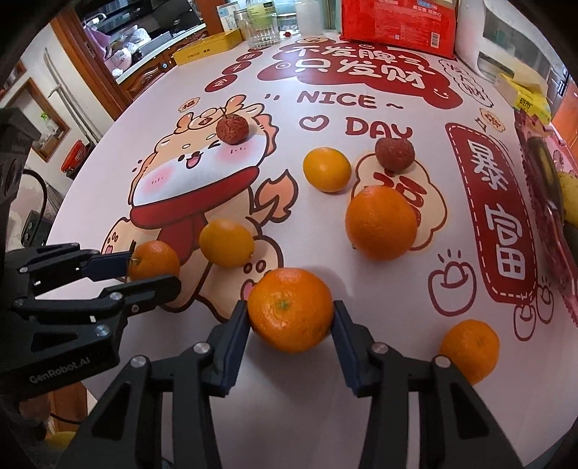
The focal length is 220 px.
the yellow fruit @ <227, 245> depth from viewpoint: 13 cm
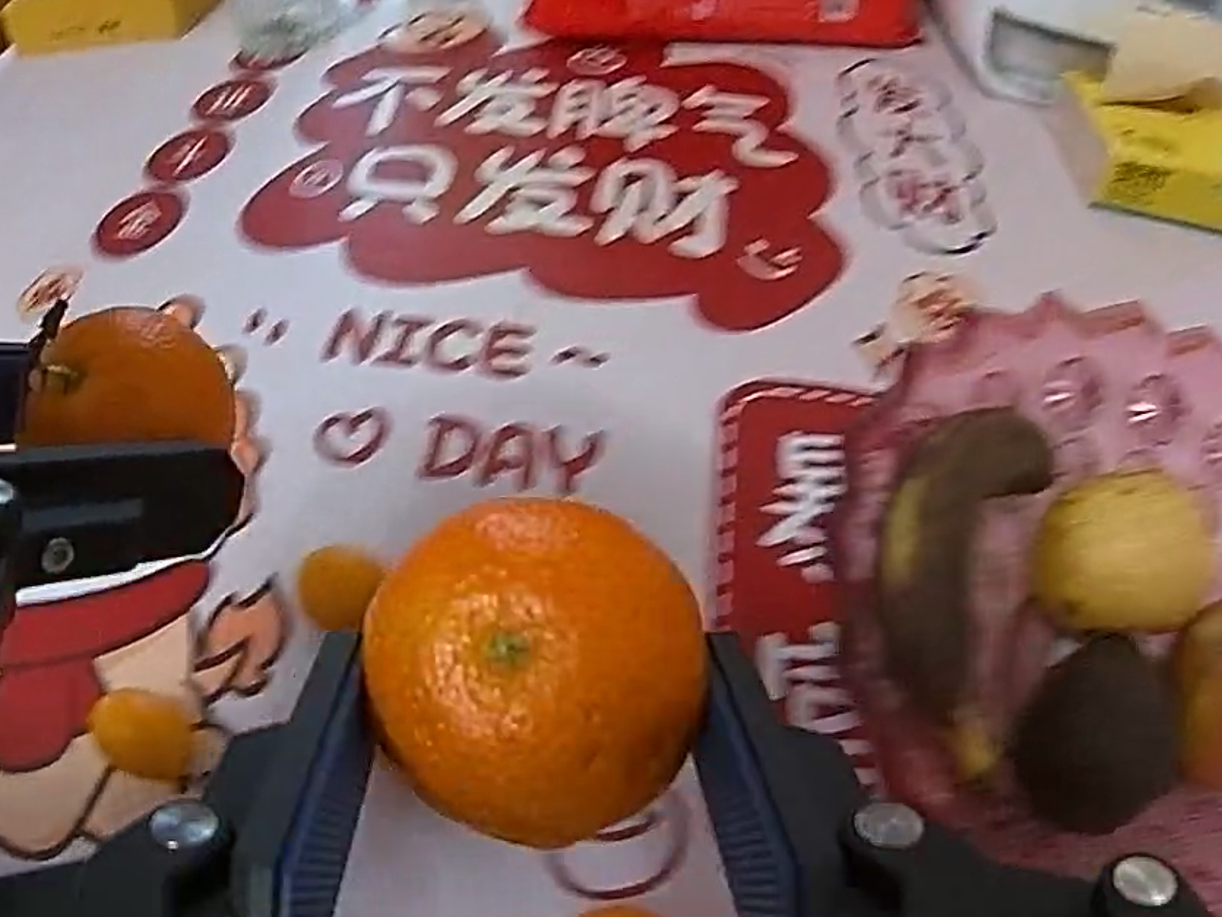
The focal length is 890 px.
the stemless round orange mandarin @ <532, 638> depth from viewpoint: 10 cm
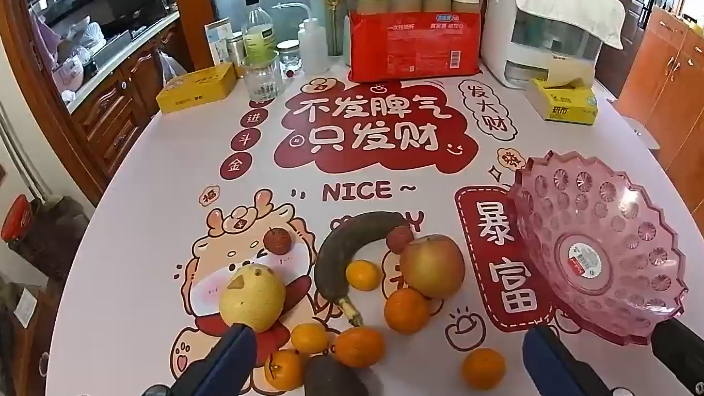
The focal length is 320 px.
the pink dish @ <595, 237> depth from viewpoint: 38 cm
